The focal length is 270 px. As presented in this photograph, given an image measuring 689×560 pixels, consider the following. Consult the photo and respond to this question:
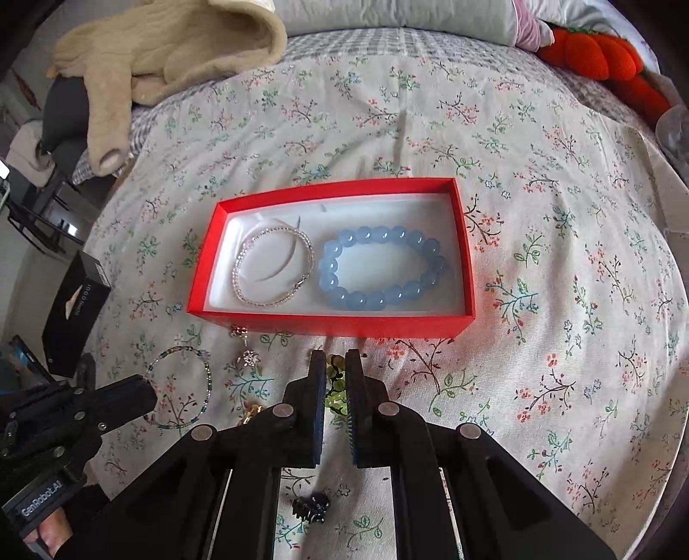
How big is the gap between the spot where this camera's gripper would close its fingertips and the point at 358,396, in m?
0.043

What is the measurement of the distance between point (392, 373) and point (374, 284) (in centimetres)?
6.2

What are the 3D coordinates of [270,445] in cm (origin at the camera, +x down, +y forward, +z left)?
(4.3, 6.3, 1.9)

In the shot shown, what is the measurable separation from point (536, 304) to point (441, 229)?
9.9cm

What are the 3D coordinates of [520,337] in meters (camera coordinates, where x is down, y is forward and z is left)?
(0.033, 0.151, -0.129)

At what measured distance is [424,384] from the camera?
15.9cm

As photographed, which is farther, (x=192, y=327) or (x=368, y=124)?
(x=368, y=124)

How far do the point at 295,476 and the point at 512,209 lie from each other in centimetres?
28.1

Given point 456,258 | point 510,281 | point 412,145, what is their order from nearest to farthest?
point 456,258 < point 510,281 < point 412,145

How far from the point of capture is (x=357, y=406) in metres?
0.083

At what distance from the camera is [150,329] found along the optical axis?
0.223 meters

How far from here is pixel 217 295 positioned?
0.598 ft

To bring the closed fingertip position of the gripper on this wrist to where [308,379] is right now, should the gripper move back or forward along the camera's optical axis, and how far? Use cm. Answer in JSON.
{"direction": "back", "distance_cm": 3.3}

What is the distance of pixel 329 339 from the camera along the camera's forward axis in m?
0.194

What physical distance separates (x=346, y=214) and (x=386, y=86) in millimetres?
259

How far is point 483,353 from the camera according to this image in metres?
0.156

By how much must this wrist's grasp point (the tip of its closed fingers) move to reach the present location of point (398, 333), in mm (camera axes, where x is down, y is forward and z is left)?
(-10, 33, -38)

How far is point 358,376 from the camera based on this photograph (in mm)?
98

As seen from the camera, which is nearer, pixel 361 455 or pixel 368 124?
pixel 361 455

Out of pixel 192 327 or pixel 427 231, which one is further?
pixel 192 327

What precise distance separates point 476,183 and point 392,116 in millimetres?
162

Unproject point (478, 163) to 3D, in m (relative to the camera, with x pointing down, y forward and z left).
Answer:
(-0.126, 0.213, -0.140)

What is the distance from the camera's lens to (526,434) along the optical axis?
13.1 cm

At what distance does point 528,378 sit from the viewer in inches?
5.66

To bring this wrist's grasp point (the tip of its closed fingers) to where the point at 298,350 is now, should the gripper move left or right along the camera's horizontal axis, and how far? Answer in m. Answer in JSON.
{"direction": "left", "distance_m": 0.030}

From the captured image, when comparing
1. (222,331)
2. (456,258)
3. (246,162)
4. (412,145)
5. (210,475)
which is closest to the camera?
(210,475)

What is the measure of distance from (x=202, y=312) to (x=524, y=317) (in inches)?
8.96
